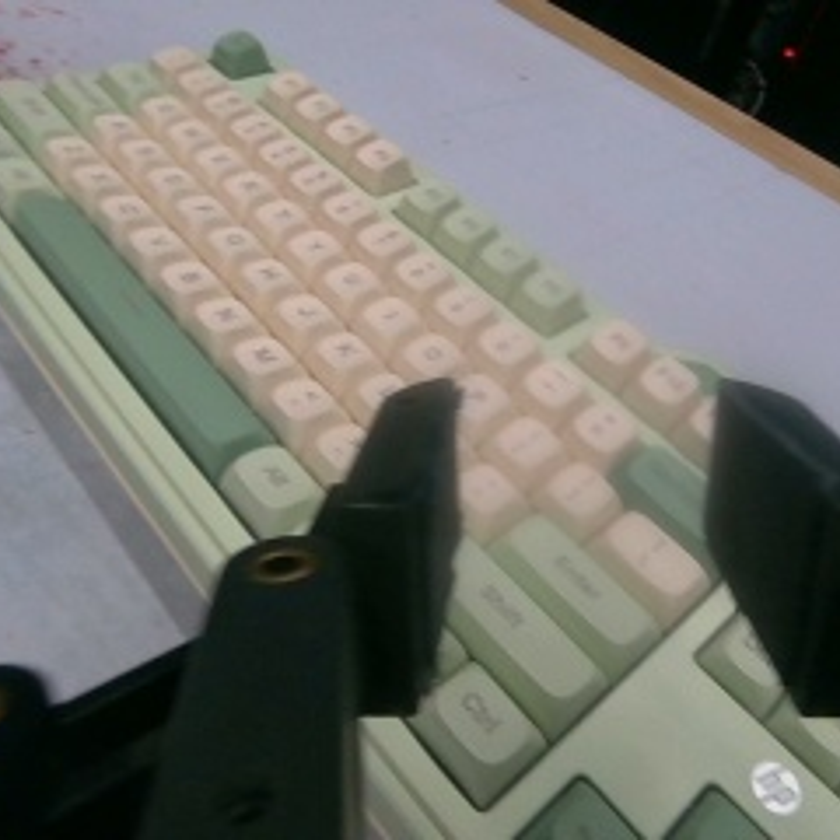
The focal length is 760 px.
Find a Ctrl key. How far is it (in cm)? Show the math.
Location: (477, 729)
Edges: (443, 762), (513, 704)
Apparent span = sqrt((513 - 443)^2 + (762 - 704)^2) = 91 px
Physical span ≈ 1.7 cm
Distance = focal length * physical span / apparent span = 760 * 1.7 / 91 = 14.2 cm
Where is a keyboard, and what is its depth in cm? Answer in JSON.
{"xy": [239, 271], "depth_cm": 22.0}
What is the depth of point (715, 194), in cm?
39.0
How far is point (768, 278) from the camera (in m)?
0.344
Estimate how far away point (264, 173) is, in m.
0.260
